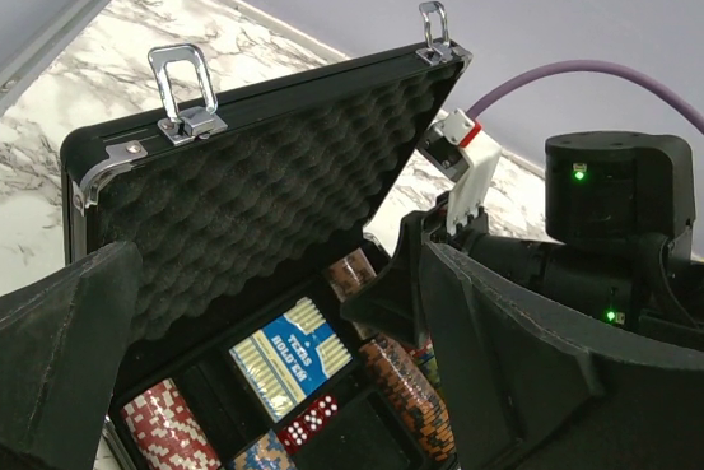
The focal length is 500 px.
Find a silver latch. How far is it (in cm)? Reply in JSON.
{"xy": [196, 122], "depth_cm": 20.9}
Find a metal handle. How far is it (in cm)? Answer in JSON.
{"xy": [164, 55], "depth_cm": 20.4}
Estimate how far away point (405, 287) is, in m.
0.373
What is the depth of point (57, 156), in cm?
44.7
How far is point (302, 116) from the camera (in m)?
0.286
